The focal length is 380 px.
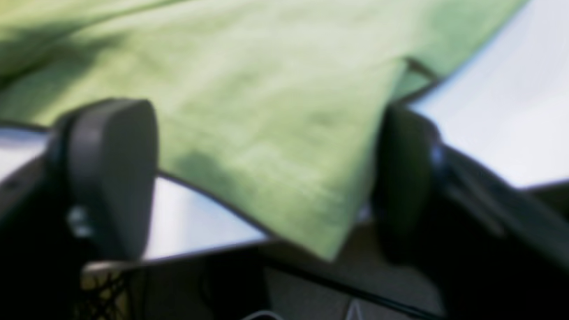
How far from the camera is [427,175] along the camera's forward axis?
7.6 cm

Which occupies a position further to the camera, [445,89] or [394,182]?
[445,89]

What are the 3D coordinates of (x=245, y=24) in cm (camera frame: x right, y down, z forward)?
(-1.4, -4.6, 13.1)

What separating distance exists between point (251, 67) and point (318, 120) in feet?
0.098

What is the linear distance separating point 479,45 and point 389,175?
0.214 ft

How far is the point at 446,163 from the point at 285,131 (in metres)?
0.053

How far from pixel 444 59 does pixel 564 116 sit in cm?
4.5

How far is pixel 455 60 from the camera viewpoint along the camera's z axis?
4.86 inches

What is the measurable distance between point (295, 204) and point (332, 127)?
0.082ft

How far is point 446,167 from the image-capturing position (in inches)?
2.95

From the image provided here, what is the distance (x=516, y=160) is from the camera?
12.5 centimetres

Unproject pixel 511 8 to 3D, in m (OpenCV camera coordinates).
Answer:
(0.073, -0.049, 0.128)

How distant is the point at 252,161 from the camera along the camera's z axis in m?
0.120

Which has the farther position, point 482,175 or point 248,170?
point 248,170

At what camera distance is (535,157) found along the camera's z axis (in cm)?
12.5

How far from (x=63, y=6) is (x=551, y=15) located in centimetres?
18.3

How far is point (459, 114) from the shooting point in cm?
13.3

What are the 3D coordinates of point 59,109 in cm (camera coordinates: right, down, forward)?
(-8.7, -2.0, 14.3)

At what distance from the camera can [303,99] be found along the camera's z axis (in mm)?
117

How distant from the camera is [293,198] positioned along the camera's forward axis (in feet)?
0.375

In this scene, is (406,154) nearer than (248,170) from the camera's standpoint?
Yes
